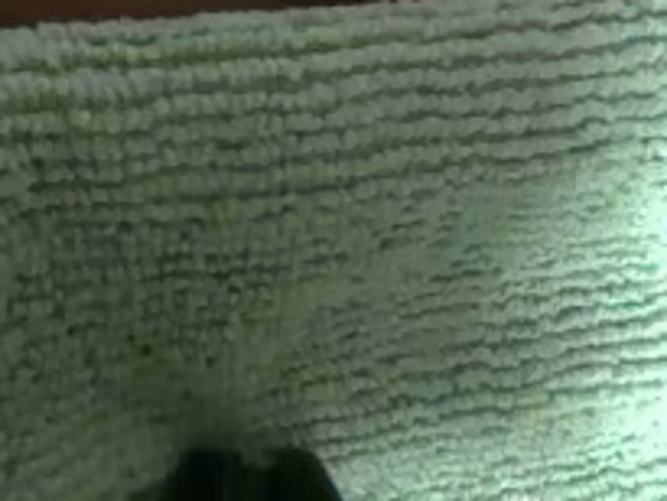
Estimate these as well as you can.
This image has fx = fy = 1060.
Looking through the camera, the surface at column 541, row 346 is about 10.6 cm away.
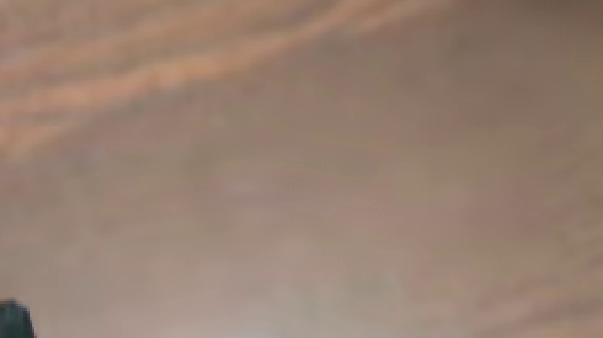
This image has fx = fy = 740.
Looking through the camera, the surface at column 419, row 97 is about 36.6 cm away.
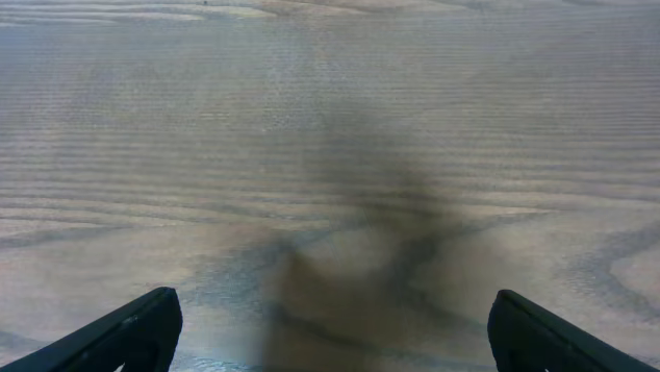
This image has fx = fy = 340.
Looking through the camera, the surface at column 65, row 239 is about 19.8 cm away.
